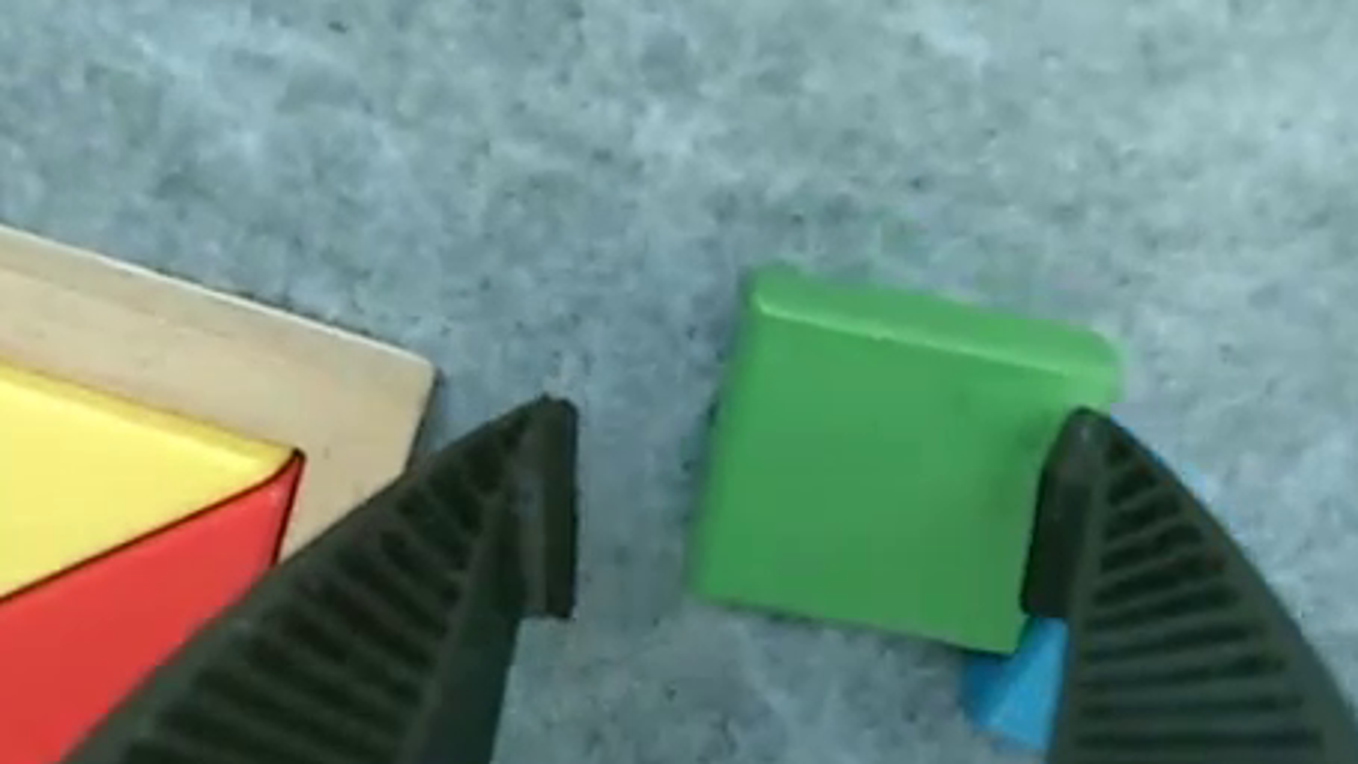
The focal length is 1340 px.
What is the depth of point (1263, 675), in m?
0.088
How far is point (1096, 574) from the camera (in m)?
0.100
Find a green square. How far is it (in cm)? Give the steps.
Position in the image: (887, 419)
Opposite edges: (875, 624), (935, 301)
Span in the image = sqrt((935 - 875)^2 + (624 - 301)^2) = 329 px
Actual span ≈ 3.4 cm
Distance from the camera = focal length * actual span / span in the image = 1340 * 3.4 / 329 = 13.8 cm
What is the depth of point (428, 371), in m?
0.136
